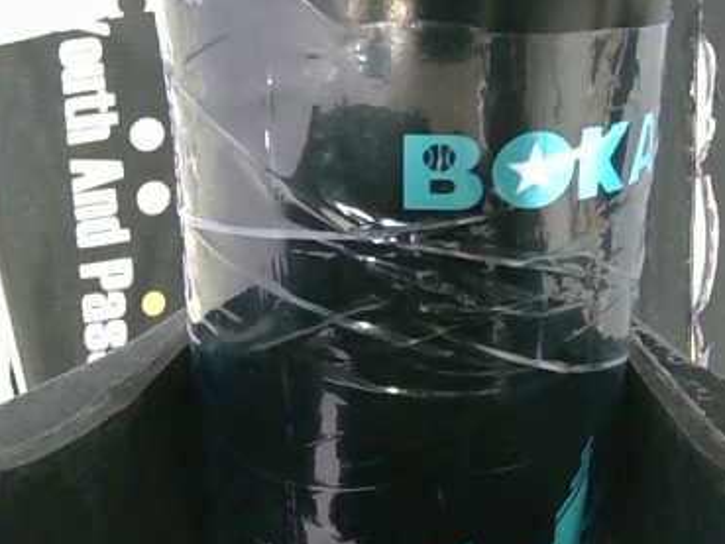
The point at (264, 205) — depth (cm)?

8 cm

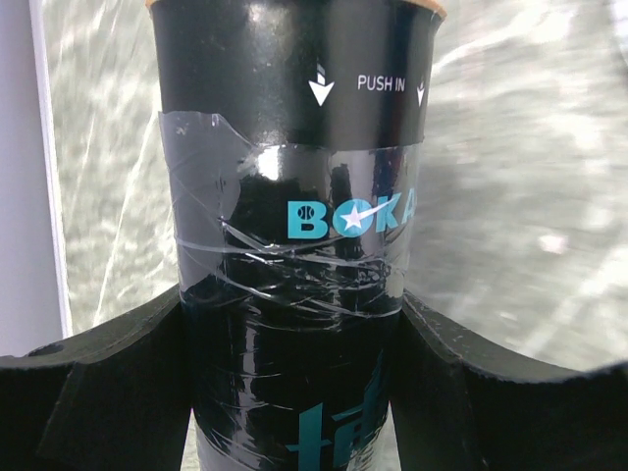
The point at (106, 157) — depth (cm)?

26 cm

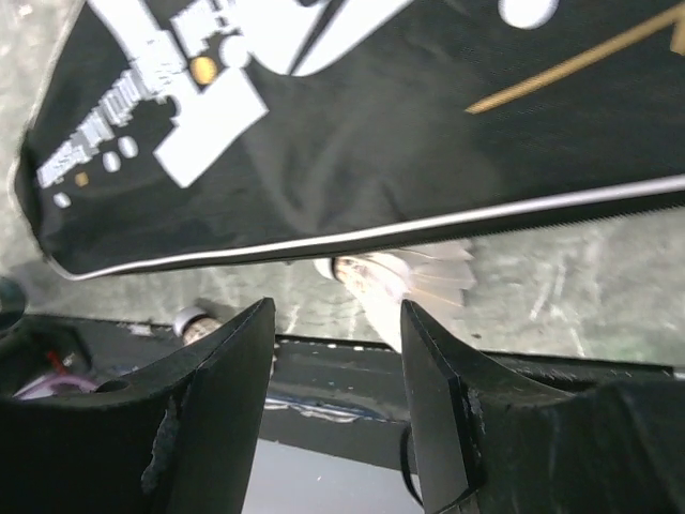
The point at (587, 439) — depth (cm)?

4 cm

